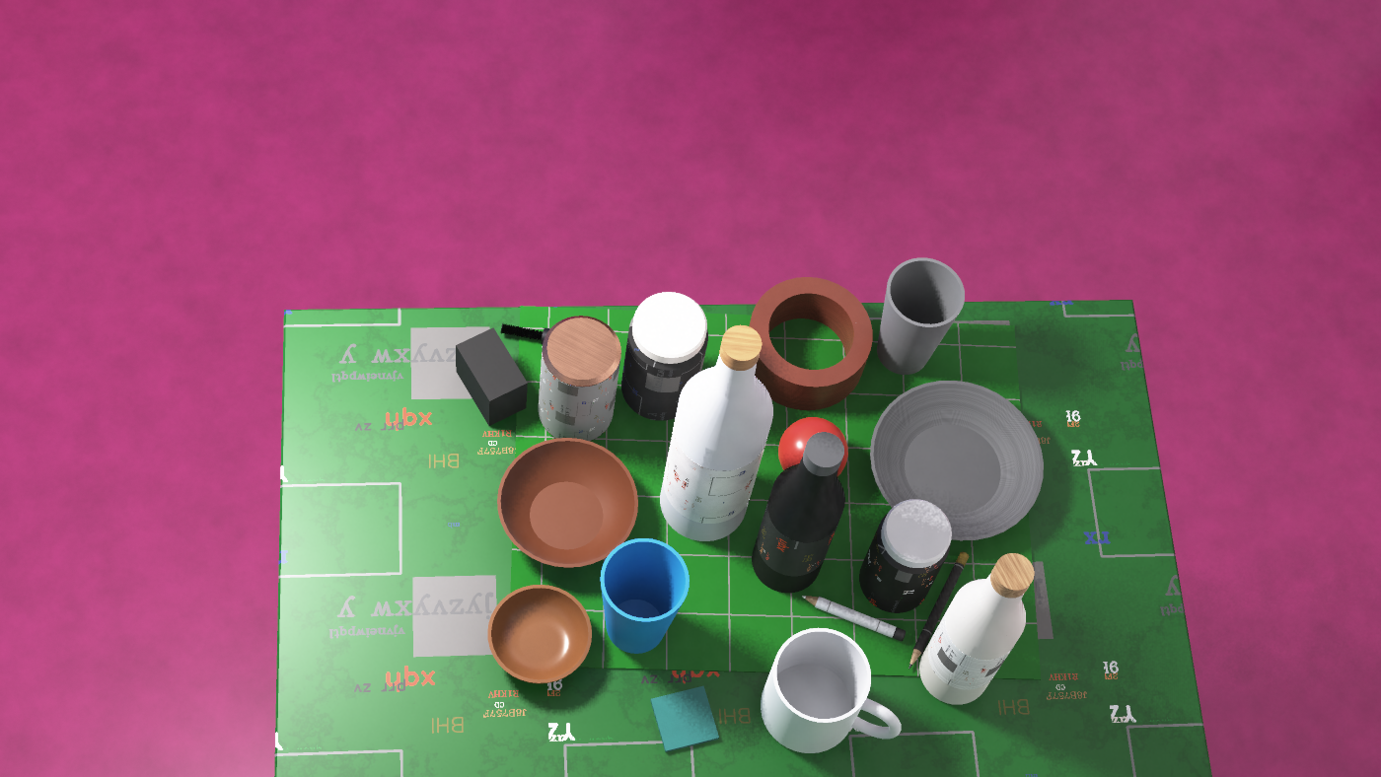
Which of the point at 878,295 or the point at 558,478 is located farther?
the point at 878,295

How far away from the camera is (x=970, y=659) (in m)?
1.770

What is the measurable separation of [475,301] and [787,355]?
3.541ft

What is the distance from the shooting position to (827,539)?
1.809m

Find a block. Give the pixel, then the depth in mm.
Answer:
[491, 377], 1907 mm

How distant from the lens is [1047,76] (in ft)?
10.676

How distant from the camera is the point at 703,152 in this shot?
10.313 ft

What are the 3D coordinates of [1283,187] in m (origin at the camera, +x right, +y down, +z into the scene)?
(0.856, -0.289, 3.206)

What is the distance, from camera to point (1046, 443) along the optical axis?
198.7 cm

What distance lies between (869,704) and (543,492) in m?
0.343

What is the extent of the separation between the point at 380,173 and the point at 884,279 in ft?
2.342

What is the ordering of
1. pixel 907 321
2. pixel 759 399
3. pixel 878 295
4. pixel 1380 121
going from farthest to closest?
pixel 1380 121
pixel 878 295
pixel 907 321
pixel 759 399

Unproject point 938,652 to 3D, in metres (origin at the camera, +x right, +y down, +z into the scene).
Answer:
(0.202, 0.215, 1.809)

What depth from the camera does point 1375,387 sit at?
121.05 inches

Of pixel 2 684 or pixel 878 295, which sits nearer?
pixel 2 684

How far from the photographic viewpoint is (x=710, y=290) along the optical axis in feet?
9.996

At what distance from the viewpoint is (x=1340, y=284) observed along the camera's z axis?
314.3cm

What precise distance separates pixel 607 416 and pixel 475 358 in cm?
12.3

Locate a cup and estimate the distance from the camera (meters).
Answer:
(921,303), 1.978 meters
